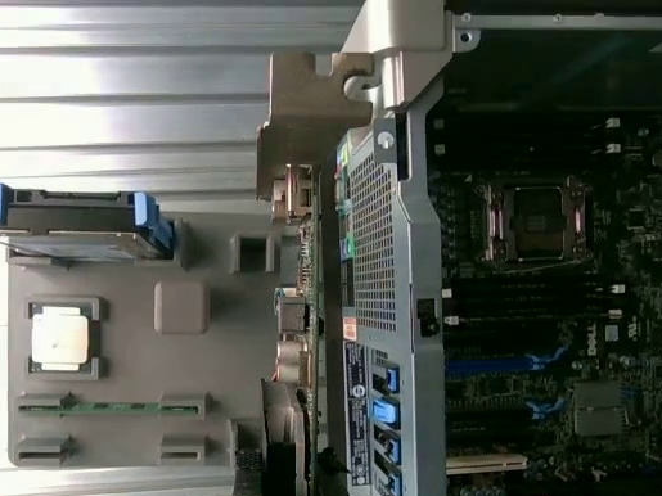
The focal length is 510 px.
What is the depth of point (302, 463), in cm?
13.1
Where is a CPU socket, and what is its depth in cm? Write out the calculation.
Pixel: (535, 219)
Opposite edges: (533, 181), (539, 261)
Size in the image = sqrt((539 - 533)**2 + (261 - 181)**2) = 80 px
Actual size ~ 6.6 cm
Distance from the camera = focal length * actual size / size in the image = 510 * 6.6 / 80 = 42.1 cm
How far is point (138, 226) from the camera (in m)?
0.263
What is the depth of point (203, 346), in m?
0.417
